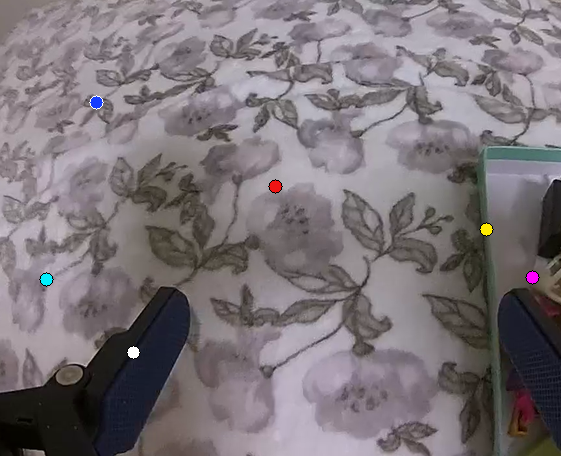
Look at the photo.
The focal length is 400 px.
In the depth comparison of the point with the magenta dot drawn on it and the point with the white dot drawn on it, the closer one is the point with the white dot drawn on it.
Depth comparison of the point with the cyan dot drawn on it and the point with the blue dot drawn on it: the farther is the point with the blue dot drawn on it.
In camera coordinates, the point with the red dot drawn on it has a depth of 30.6 cm.
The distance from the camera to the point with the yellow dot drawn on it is 23.0 cm.
